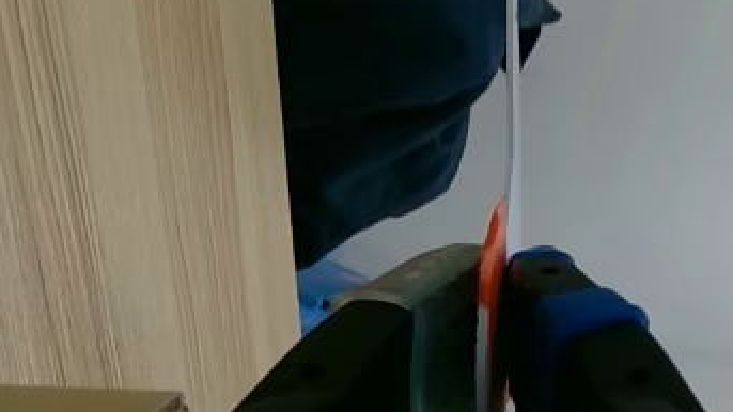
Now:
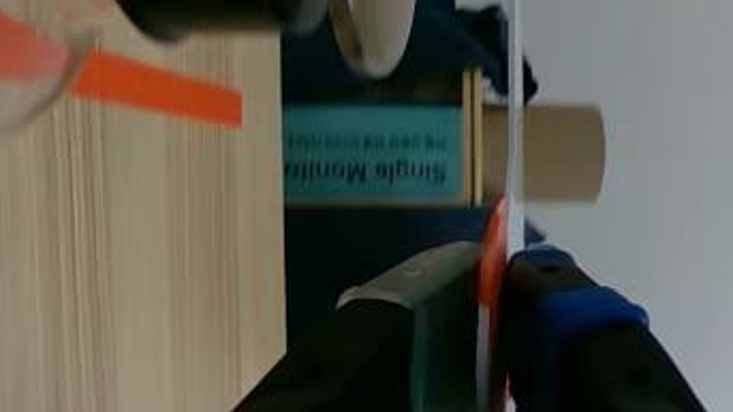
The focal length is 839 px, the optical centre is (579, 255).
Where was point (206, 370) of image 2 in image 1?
[191, 142]
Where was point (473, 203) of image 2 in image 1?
out of view
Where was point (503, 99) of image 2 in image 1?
out of view
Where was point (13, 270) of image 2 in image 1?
out of view
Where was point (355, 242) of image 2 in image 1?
[352, 11]
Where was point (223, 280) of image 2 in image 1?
[203, 45]
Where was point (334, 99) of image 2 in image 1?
out of view
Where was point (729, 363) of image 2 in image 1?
out of view
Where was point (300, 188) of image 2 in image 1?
out of view
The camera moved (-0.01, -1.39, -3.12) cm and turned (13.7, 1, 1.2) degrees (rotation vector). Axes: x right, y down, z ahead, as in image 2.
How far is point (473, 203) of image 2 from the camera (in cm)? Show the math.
Match in image 1: out of view, so can't triangulate
Depth: about 60.5 cm
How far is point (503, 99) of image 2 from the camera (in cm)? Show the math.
Match in image 1: out of view, so can't triangulate
Depth: about 65.1 cm
